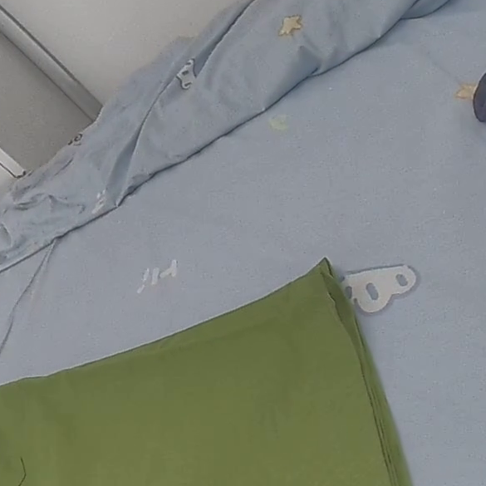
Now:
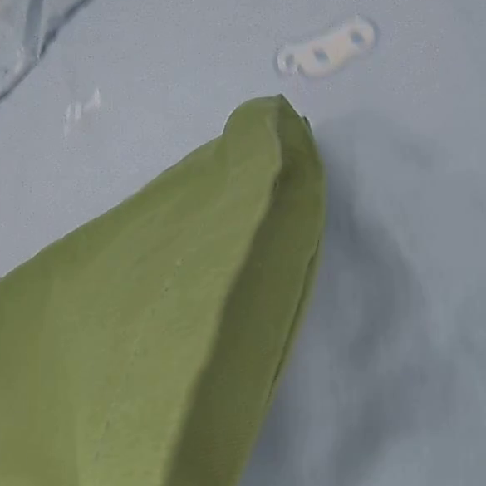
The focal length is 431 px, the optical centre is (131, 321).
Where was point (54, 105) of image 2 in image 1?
[128, 258]
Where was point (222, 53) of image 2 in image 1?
[290, 265]
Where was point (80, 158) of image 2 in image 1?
[149, 318]
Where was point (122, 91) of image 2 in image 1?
[196, 270]
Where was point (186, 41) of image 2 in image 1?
[260, 242]
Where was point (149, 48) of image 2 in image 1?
[226, 238]
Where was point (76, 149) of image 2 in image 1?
[147, 308]
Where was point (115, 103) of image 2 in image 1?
[189, 278]
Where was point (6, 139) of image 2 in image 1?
[75, 272]
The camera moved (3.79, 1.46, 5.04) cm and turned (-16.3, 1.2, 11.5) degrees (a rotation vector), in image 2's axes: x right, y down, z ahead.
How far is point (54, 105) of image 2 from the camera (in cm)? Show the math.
In image 1: (128, 258)
Lens distortion: too large to triangulate
Depth by eye ≈ 42.0 cm
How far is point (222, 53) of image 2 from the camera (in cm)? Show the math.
In image 1: (290, 265)
Lens distortion: too large to triangulate
Depth by eye ≈ 23.6 cm
